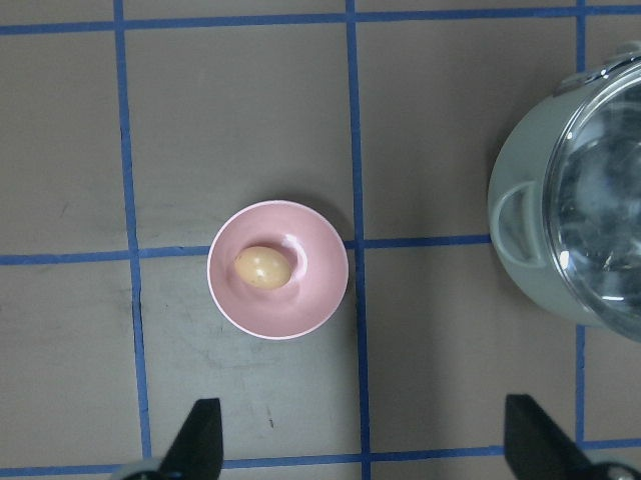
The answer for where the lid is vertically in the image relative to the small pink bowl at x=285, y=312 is up.
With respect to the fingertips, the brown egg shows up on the left side of the frame.
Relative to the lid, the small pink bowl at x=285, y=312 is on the left in the image.
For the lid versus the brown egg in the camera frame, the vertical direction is up.
